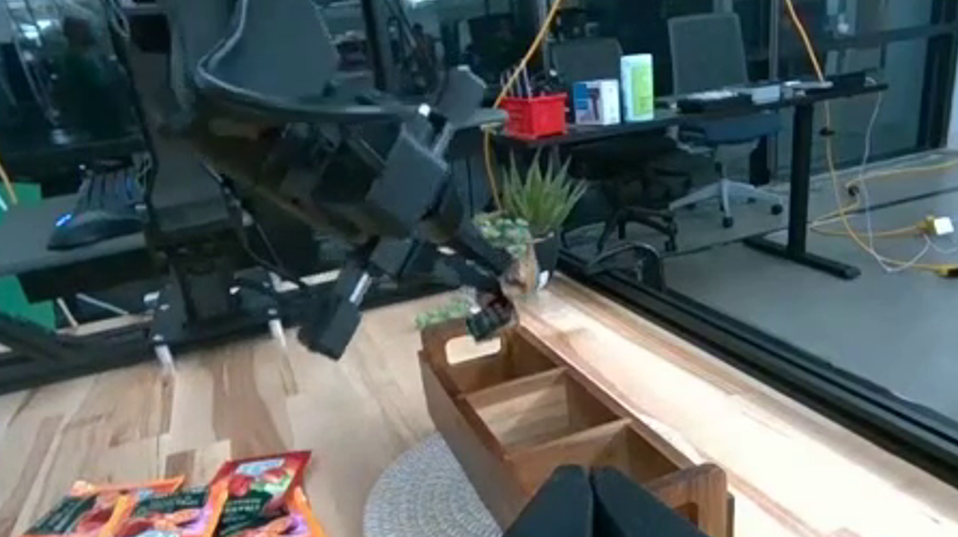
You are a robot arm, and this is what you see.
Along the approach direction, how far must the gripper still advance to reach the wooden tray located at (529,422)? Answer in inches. 11.2 inches
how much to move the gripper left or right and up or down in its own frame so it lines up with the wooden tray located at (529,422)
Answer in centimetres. 1.3 centimetres left, 11.8 centimetres down
